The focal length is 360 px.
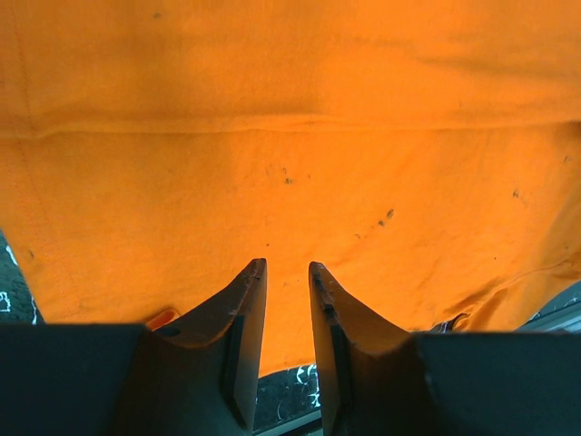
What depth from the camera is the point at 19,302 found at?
0.191 m

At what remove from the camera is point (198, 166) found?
195 millimetres

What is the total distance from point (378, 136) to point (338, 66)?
2.21 inches

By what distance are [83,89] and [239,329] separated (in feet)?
0.460

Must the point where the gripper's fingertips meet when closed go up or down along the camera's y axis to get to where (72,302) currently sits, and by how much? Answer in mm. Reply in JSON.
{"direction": "down", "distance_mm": 27}

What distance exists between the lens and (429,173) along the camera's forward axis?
0.270 meters

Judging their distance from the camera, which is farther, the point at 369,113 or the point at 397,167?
the point at 397,167

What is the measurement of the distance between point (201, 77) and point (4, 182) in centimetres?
10.3

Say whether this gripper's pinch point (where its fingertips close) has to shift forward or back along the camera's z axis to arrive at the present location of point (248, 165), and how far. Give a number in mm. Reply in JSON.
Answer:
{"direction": "forward", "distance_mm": 57}

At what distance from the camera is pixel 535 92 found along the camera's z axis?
27.5 cm

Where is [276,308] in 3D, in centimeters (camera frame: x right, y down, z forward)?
(-1.2, 6.6, 27.1)

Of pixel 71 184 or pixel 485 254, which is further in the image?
pixel 485 254

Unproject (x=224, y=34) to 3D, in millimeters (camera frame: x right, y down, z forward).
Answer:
(-32, -89, 168)

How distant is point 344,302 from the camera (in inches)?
3.76

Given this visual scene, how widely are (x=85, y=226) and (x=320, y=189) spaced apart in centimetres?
13.9

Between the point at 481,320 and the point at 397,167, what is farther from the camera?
the point at 481,320

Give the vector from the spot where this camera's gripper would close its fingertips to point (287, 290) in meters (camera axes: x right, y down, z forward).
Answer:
(-0.002, 0.032, 0.117)

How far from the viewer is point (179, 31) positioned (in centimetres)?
16.0

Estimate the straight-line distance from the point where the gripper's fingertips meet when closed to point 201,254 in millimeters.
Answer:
91

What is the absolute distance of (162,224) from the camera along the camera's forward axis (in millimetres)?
202

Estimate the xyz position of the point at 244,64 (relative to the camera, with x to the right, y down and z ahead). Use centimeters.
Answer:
(-2.4, -7.9, 17.8)

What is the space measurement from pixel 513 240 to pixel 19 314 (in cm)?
42.2

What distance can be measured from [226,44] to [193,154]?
0.189 feet

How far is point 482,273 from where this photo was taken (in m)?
0.373

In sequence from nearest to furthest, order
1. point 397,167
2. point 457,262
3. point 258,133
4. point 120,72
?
point 120,72, point 258,133, point 397,167, point 457,262

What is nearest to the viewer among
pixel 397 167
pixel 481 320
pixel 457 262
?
pixel 397 167

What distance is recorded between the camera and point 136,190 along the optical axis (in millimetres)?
187
